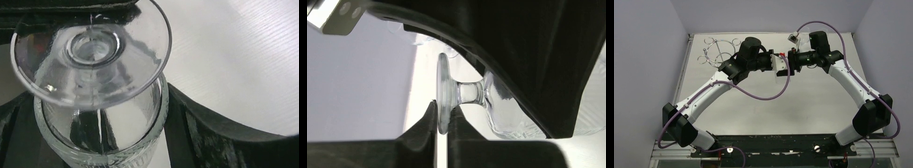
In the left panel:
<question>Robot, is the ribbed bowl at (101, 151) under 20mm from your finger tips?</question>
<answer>no</answer>
